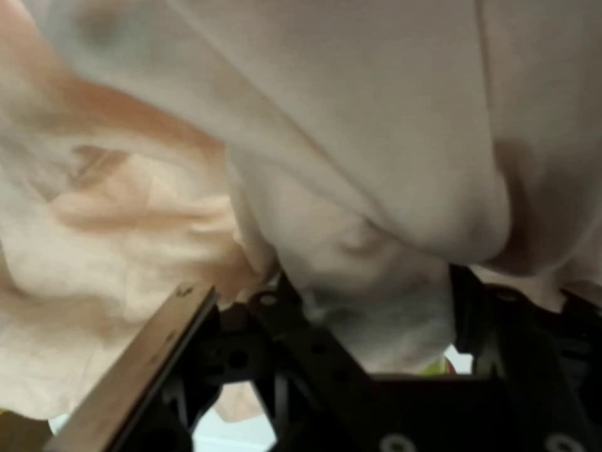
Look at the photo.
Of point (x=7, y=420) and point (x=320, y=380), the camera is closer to point (x=320, y=380).
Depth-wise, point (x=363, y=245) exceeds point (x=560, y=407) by 6 centimeters.
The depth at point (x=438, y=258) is 14 centimeters.
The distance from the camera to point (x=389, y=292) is 14 centimeters.
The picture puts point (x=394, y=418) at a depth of 7 centimeters.
